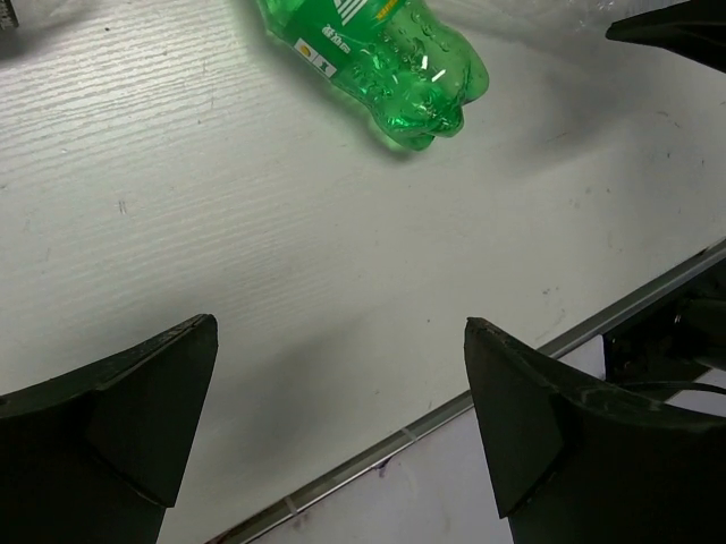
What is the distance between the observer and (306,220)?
0.26 metres

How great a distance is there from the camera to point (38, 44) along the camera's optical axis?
7.67 inches

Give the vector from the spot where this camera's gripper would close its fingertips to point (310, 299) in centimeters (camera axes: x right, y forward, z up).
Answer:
(-2.1, 12.0, 0.3)

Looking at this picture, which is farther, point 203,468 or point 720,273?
point 720,273

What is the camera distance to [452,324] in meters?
0.32

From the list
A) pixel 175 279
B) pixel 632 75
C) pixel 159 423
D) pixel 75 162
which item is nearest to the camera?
pixel 159 423

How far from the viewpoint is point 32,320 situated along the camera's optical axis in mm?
212

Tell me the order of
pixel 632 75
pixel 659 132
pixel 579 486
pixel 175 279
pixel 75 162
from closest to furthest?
1. pixel 579 486
2. pixel 75 162
3. pixel 175 279
4. pixel 632 75
5. pixel 659 132

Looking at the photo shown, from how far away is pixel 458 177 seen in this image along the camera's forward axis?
0.30 metres

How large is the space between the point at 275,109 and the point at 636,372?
1.275ft

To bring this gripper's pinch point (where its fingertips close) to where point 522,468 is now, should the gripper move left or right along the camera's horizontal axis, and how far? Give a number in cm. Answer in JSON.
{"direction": "right", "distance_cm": 4.2}

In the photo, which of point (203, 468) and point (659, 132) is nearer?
point (203, 468)

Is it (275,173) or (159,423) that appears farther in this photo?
(275,173)

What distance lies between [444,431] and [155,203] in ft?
0.81

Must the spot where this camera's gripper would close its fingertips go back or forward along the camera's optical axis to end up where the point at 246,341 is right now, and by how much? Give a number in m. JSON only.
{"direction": "forward", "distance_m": 0.108}

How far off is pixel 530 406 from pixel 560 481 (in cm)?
1.7

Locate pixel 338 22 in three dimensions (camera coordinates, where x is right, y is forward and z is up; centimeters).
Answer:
(-0.7, 19.5, 11.2)

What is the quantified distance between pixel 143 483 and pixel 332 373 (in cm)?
18.7

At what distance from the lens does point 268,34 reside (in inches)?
9.17

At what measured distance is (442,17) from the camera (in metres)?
0.27

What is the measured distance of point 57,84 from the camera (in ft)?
0.66

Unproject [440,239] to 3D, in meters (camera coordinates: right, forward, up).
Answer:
(0.058, 0.300, 0.025)

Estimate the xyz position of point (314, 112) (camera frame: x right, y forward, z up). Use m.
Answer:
(-0.022, 0.250, 0.092)

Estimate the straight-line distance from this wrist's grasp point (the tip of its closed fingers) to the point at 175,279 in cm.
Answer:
12.5

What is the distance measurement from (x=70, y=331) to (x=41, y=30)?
0.14 metres

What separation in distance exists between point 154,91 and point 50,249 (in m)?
0.09

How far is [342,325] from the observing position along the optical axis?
28.1cm
